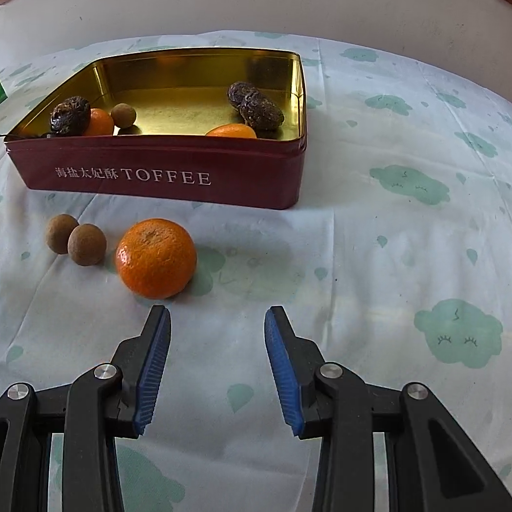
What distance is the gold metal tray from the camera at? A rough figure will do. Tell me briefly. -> About 0.31 m from the camera.
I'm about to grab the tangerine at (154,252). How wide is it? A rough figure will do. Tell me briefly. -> About 0.04 m across.
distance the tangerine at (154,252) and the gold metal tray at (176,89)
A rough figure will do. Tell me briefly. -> Estimated: 0.25 m.
